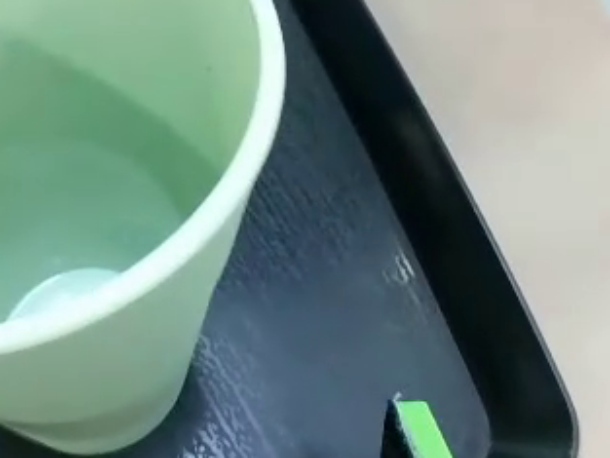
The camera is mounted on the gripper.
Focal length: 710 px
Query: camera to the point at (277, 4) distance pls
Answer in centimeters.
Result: around 32 cm
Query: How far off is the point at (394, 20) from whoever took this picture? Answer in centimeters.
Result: around 33 cm
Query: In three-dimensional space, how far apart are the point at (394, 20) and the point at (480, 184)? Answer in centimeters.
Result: around 9 cm
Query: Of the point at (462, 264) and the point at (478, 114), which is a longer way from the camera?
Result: the point at (478, 114)
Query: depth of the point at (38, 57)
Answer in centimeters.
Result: around 14 cm
